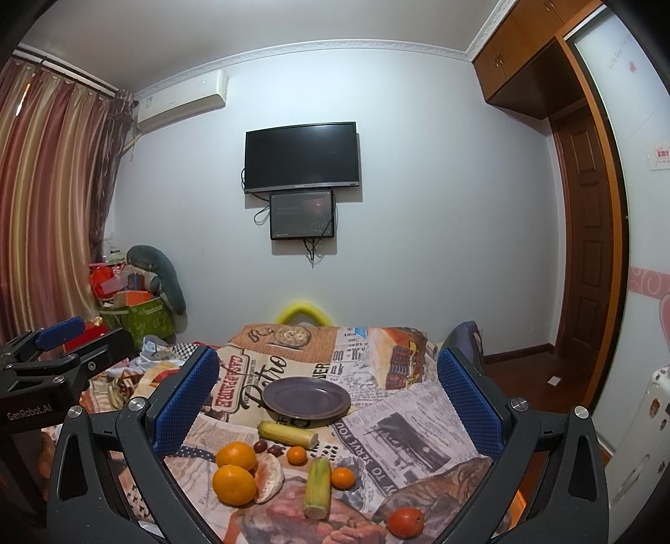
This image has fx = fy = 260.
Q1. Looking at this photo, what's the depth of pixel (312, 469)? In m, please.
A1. 0.3m

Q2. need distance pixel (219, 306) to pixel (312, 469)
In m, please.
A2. 1.6m

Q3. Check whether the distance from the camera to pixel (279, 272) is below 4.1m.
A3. Yes

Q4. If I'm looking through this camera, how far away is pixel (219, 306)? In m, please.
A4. 1.7m

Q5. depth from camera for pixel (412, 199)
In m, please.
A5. 1.5m

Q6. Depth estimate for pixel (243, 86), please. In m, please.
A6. 1.5m

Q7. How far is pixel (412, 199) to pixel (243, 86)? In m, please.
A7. 1.5m

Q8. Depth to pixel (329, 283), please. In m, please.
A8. 1.6m

